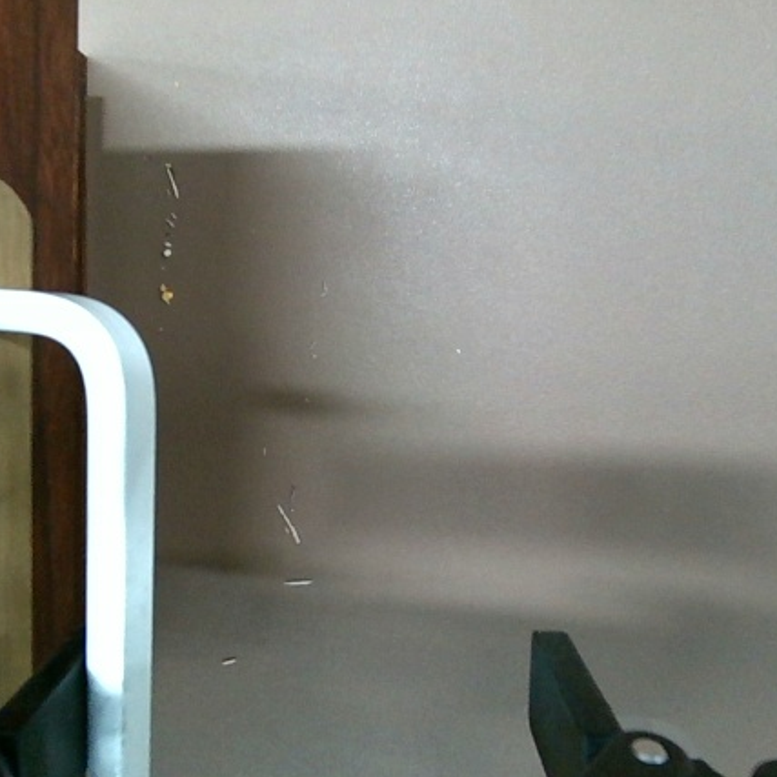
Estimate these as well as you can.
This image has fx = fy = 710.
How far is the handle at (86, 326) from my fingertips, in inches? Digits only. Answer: 3.5
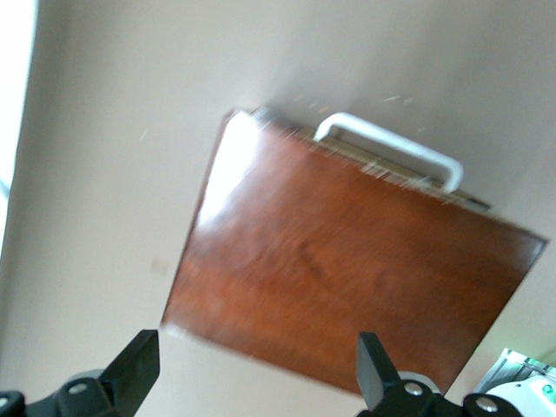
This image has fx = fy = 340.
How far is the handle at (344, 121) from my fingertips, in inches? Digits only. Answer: 16.3
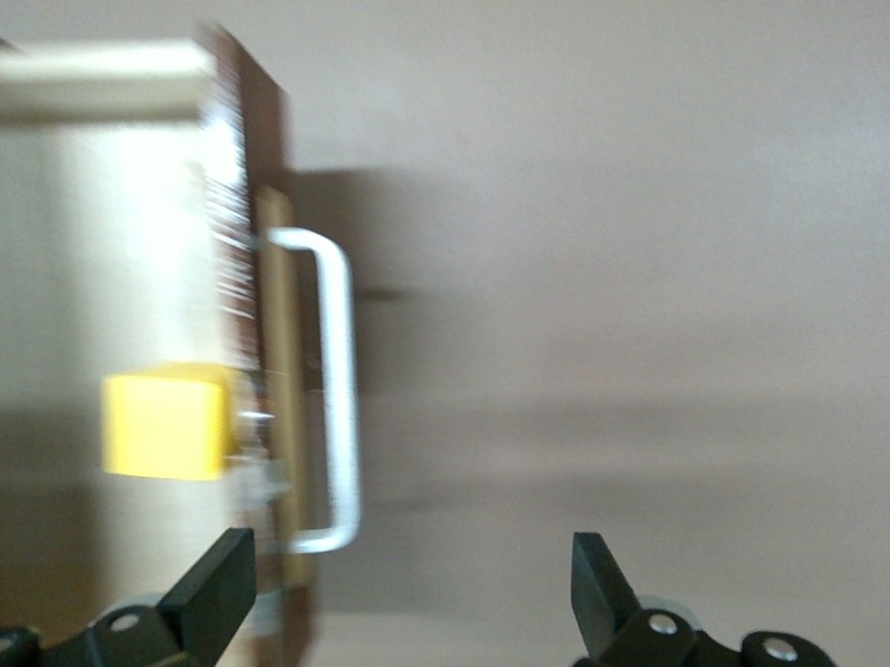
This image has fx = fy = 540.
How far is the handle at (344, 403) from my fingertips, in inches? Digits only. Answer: 4.6
